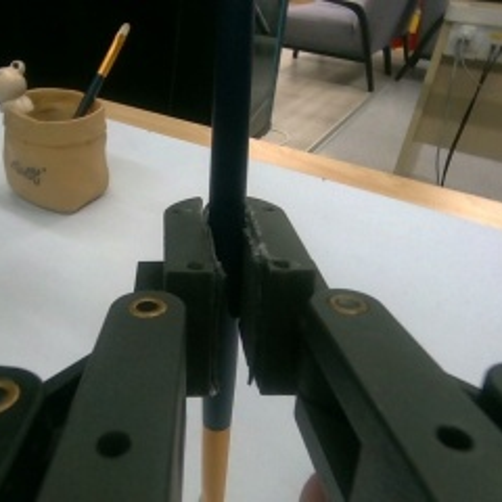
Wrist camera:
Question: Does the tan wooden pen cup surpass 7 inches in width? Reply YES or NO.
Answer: NO.

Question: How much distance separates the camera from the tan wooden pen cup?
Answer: 12.9 inches.

